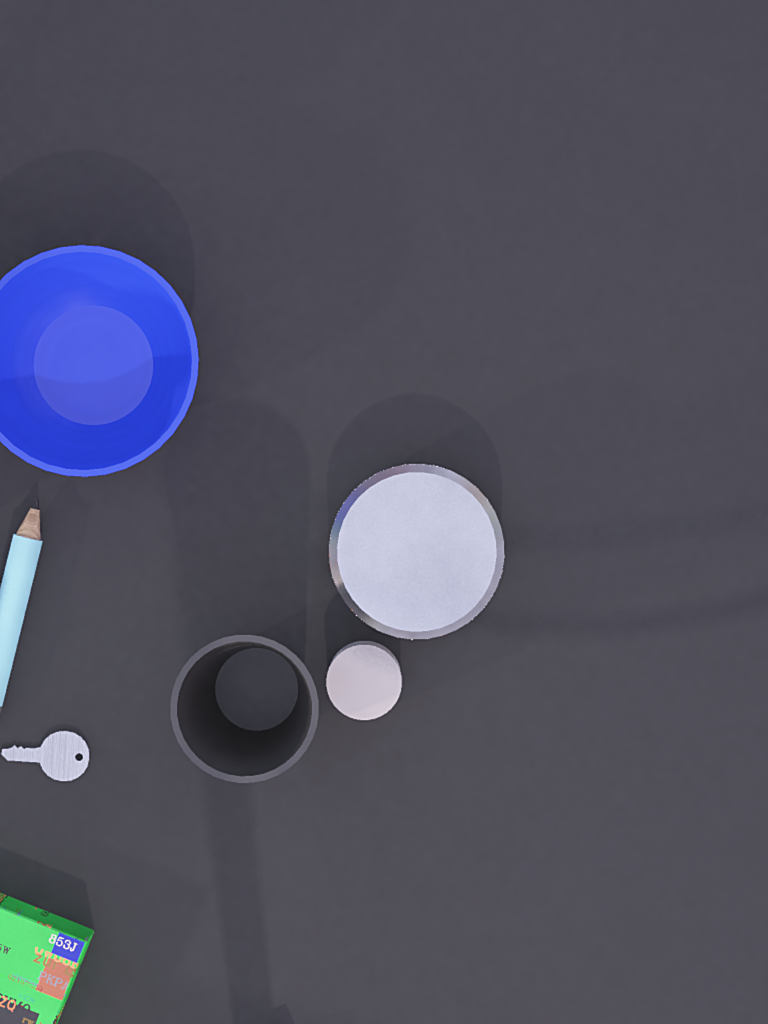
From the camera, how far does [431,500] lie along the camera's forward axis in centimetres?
105.4

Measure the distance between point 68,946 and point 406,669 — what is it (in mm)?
213

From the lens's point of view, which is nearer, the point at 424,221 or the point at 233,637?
the point at 233,637

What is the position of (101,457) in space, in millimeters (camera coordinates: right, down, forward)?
(-138, -27, 1067)

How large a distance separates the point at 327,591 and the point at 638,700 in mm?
164

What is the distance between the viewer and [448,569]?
41.53 inches

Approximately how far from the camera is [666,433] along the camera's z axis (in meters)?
1.09

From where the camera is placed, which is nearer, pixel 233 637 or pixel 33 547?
pixel 233 637

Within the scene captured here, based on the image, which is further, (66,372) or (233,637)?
(66,372)

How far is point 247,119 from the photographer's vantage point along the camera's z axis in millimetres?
1087

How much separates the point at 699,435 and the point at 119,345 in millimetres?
292

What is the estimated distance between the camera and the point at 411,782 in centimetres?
109.1

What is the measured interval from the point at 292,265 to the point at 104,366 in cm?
10.6

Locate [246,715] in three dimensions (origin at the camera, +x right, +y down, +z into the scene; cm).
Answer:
(-6.8, 10.1, 108.7)

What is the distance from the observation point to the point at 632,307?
108.8cm

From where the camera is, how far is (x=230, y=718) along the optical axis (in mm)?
1087

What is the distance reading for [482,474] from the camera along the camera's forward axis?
1089 mm
